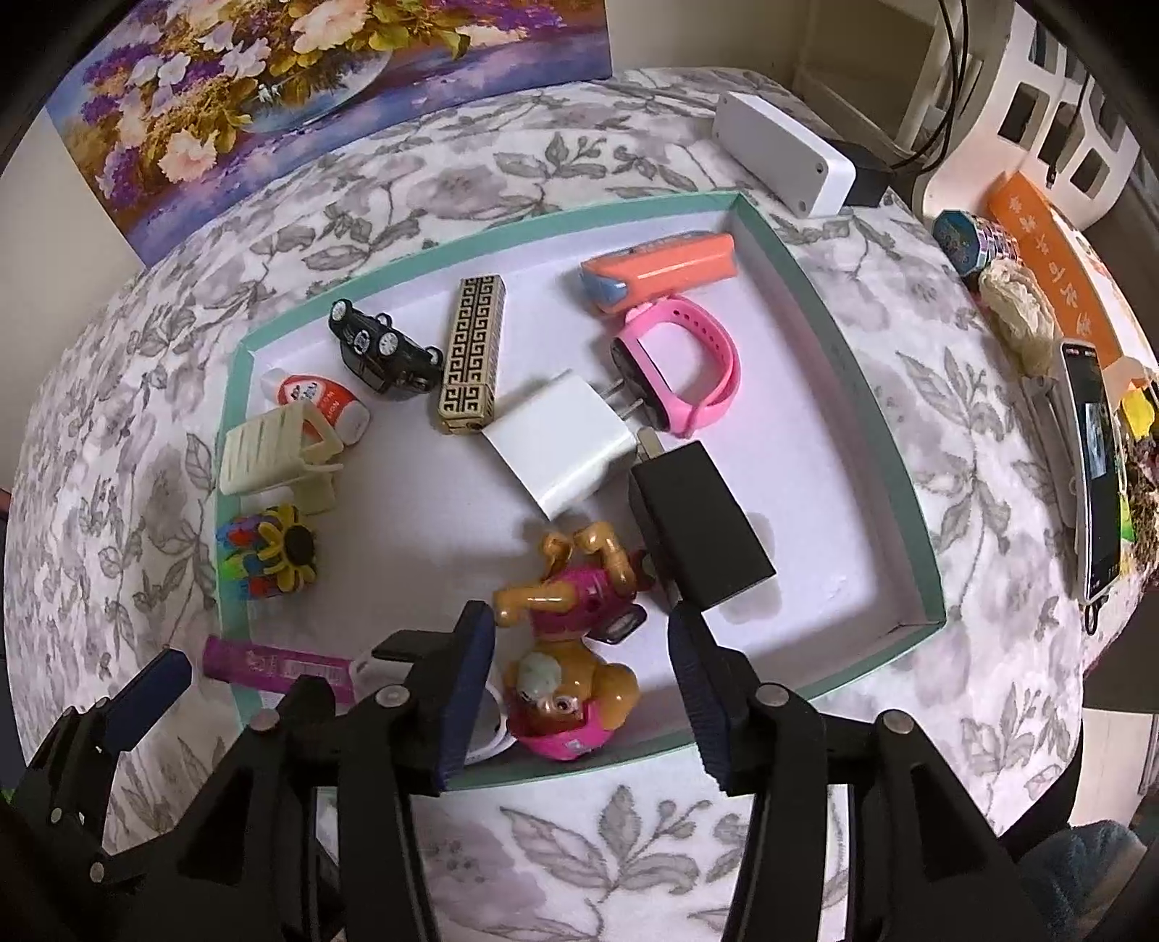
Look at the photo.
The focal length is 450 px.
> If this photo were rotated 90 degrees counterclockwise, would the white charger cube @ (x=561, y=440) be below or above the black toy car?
Above
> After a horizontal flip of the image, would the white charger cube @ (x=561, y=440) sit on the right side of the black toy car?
No
